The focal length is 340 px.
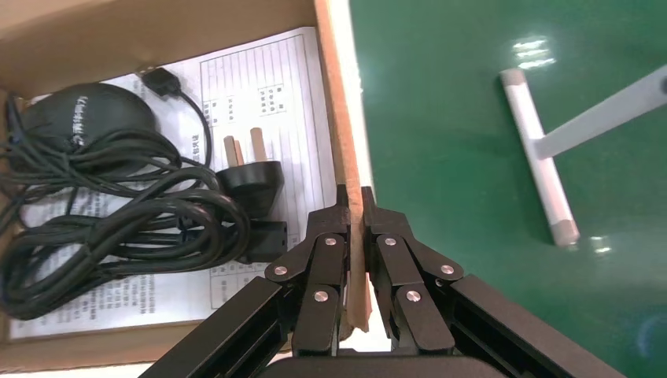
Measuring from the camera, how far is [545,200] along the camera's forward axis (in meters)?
0.88

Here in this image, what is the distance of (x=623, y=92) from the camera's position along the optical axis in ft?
2.01

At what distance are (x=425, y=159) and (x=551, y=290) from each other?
460 mm

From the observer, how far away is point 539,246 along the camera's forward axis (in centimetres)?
87.7

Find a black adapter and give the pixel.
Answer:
(82, 118)

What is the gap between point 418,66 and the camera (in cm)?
95.5

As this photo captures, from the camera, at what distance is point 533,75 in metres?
0.95

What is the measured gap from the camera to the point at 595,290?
2.829ft

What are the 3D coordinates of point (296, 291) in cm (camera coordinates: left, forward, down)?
(1.1, 10.0, 2.9)

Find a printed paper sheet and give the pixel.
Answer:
(260, 87)

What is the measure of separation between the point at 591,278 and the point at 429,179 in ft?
1.56

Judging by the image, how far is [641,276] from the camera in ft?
2.85

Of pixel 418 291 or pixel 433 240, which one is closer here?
pixel 418 291

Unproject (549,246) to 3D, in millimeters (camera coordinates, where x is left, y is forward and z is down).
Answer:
(-550, 877, 139)

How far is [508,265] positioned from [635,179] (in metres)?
0.42

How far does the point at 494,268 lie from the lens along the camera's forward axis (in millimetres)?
874

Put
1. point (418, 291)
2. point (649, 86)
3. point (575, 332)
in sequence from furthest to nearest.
point (575, 332) → point (649, 86) → point (418, 291)

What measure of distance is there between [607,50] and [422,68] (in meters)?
0.53

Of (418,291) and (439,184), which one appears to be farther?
(439,184)
